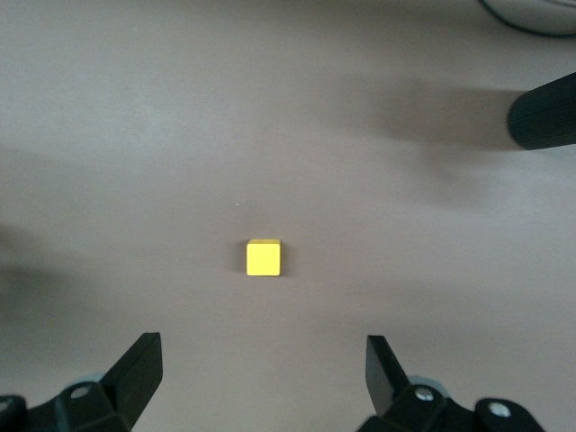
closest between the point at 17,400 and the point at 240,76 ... point at 17,400
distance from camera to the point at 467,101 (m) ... 0.56
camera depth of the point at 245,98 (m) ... 0.56
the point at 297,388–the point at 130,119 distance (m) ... 0.53
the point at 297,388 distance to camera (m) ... 0.60
